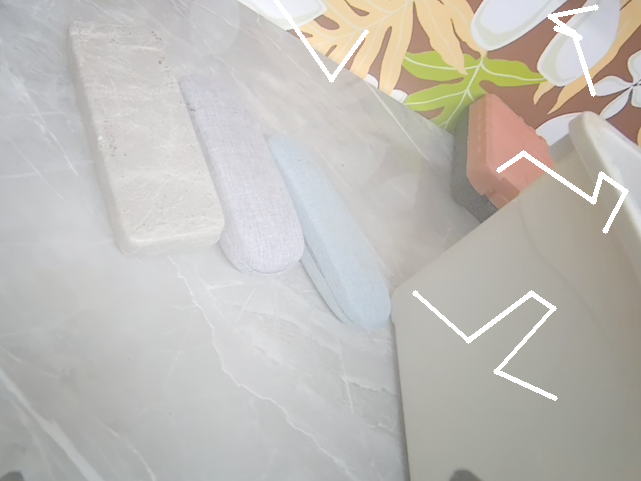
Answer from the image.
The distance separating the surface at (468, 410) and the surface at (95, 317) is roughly twenty-two centimetres.
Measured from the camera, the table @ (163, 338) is twenty-three centimetres away.
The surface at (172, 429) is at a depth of twenty-one centimetres.
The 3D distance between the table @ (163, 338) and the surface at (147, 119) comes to thirteen centimetres.
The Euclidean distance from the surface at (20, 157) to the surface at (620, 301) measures thirty-two centimetres.
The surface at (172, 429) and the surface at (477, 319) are twenty centimetres apart.
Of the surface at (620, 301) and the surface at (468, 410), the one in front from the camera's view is the surface at (620, 301).
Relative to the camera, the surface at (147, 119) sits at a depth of twenty-six centimetres.
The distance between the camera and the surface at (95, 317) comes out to twenty-one centimetres.
